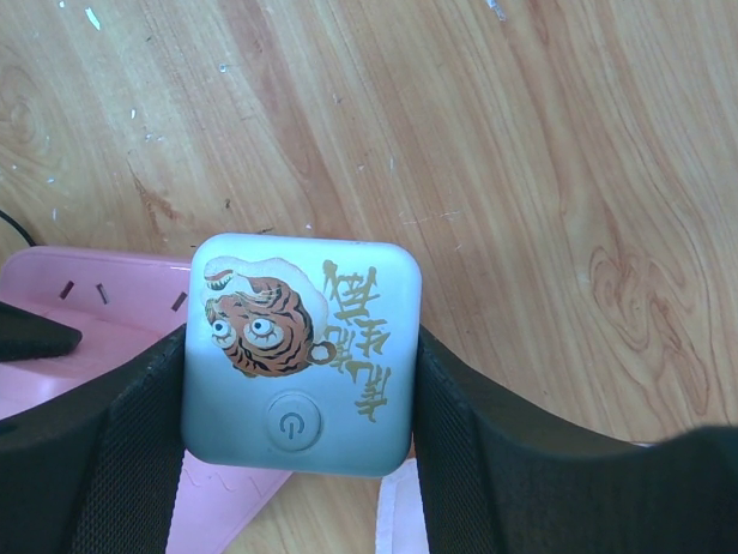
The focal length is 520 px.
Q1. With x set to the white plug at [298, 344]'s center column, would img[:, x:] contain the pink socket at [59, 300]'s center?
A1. No

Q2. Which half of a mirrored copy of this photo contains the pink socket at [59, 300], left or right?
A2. Right

